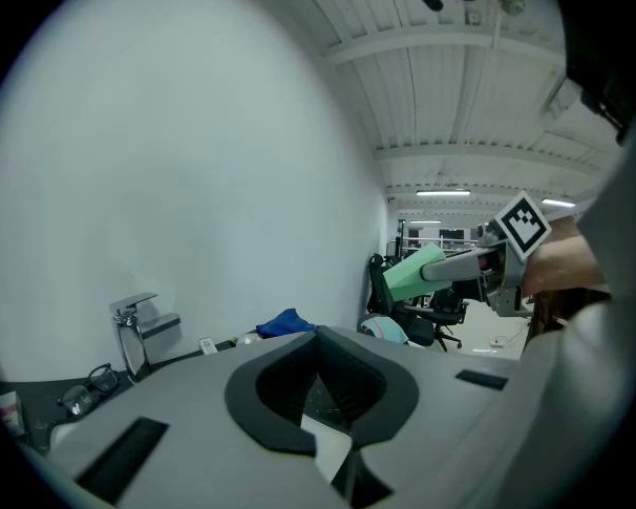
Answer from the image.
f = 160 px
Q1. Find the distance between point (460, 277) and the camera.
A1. 16.0 centimetres

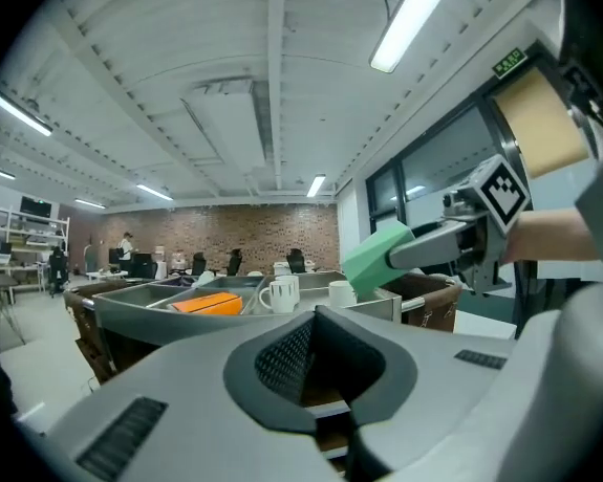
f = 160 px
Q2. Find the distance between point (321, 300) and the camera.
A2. 59.6 centimetres

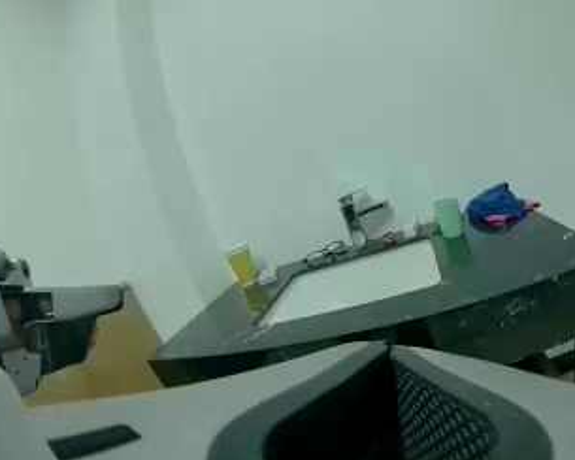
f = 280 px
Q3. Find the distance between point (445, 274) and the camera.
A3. 49.2 centimetres

